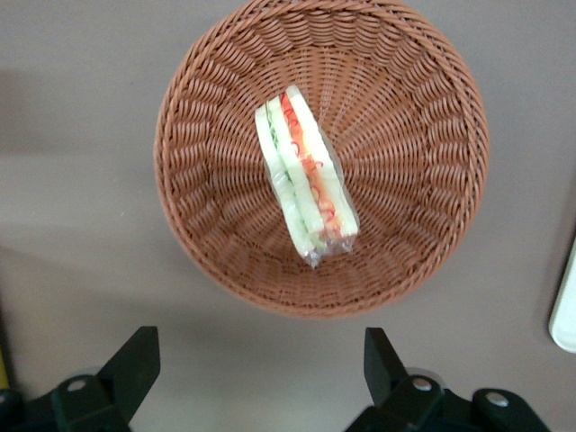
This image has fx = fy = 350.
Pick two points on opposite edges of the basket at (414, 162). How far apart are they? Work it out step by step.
Real size ≈ 28.9 cm
Edges: (155, 158), (488, 158)
Apparent size = 488 - 155 = 333 px
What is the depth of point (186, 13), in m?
0.324
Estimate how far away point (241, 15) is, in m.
0.272
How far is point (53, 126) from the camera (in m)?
0.363
